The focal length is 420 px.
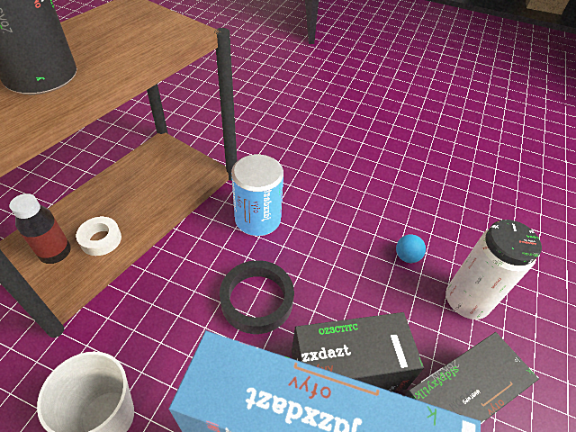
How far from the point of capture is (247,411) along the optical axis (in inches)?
10.37

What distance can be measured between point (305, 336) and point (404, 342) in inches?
4.46

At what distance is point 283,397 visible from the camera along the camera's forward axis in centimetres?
27.0

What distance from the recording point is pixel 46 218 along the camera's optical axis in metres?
0.542

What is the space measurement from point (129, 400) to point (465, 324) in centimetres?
43.7

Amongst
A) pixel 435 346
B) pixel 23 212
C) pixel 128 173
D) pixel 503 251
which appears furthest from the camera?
pixel 128 173

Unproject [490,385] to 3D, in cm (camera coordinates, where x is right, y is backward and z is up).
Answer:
(21.9, -45.7, -18.4)

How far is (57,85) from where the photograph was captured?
0.436 metres

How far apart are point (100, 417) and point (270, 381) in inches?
12.30

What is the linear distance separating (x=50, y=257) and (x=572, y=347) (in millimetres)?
720

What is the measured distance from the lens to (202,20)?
109.2 cm

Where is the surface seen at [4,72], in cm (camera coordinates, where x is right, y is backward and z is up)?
(-27.7, -41.3, 14.0)

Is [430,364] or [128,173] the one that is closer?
[430,364]

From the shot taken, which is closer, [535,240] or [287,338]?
[535,240]

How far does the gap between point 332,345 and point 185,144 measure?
0.461 metres

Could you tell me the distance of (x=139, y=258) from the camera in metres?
0.623

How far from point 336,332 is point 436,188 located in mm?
380

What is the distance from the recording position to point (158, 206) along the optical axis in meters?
0.666

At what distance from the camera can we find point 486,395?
450 mm

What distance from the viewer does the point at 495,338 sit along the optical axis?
0.492 m

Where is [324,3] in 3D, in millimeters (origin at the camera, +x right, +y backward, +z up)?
(103, -1191, 601)

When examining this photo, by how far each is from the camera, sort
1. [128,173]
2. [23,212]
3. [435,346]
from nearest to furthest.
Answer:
[23,212] < [435,346] < [128,173]
